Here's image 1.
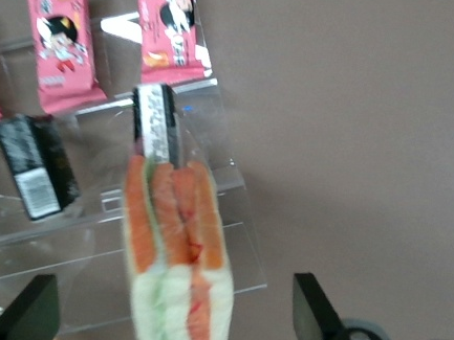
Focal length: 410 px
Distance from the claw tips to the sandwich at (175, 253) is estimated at 2.7 cm.
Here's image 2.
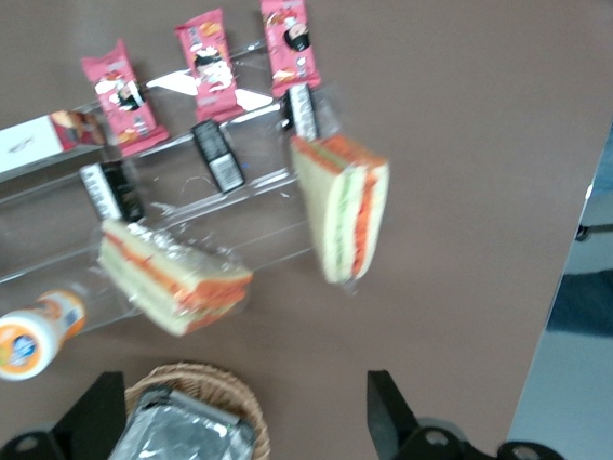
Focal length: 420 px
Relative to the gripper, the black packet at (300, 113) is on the right.
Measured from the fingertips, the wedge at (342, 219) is 20.9 cm away.
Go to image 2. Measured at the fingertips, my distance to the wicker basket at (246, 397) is 44.2 cm.
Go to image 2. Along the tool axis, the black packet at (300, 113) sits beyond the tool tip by 27.5 cm.
